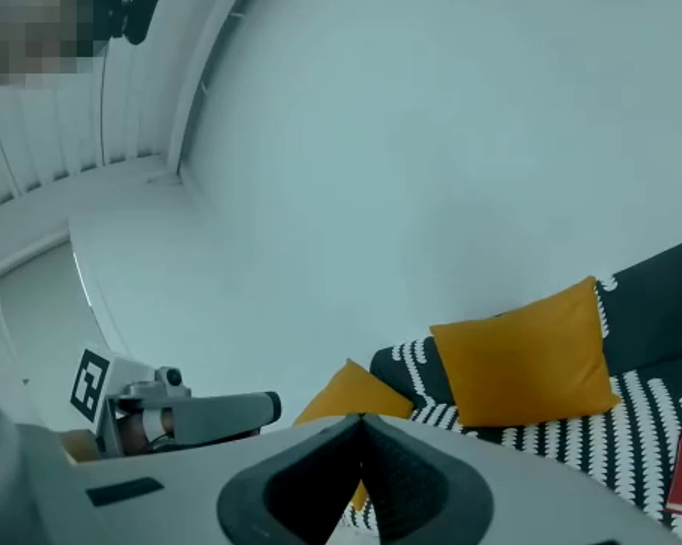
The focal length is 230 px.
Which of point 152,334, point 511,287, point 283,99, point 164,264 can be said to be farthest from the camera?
point 164,264

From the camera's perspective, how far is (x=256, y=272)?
5.371 feet

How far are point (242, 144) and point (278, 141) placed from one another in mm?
360

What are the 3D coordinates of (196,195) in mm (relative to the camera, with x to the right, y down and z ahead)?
(-1263, -692, 1814)

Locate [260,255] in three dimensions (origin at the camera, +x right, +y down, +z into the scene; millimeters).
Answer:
(-552, -120, 1536)

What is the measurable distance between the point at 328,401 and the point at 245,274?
125.2cm

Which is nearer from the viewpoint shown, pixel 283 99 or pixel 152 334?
pixel 283 99

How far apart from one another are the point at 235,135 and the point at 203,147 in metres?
0.52

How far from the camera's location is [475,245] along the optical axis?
0.70m

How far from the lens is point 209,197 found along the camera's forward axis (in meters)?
1.77

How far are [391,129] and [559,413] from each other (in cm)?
108.3

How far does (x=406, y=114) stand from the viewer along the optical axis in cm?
71.2

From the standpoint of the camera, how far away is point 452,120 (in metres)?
0.63

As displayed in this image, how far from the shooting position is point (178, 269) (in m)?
1.56

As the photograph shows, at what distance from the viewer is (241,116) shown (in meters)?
1.24

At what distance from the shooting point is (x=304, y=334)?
4.930 feet

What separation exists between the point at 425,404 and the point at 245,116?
1.86 m

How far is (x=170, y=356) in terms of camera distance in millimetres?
1272

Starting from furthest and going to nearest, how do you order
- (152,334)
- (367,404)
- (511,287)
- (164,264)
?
(164,264), (152,334), (367,404), (511,287)

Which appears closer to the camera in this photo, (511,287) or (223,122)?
(511,287)

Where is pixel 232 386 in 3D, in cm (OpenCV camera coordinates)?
(-79.2, 78.8, 141.5)

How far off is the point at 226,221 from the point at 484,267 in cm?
176.5

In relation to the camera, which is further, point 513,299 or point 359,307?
point 359,307
